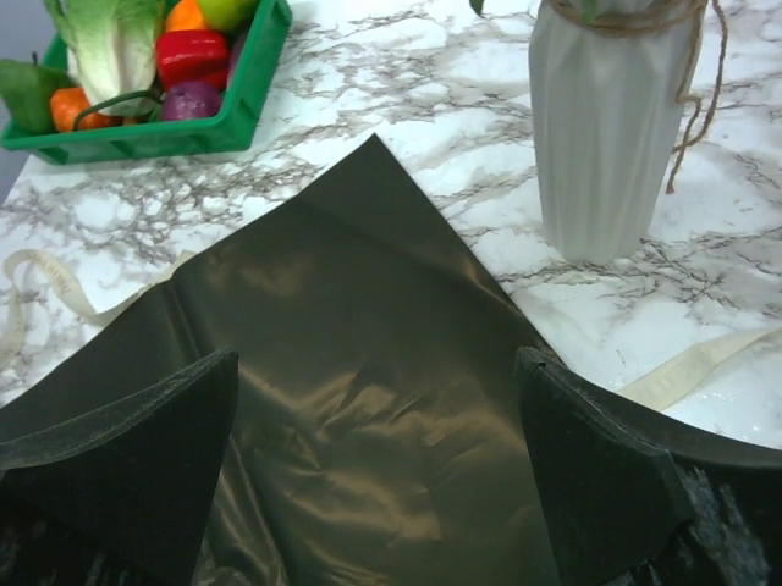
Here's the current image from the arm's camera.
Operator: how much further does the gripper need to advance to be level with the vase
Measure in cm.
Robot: Around 13.2 cm
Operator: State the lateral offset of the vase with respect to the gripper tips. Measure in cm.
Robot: Right 10.8 cm
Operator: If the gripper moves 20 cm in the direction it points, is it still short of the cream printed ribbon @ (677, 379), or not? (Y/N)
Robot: N
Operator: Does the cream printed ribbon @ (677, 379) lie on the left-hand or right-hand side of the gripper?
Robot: Right
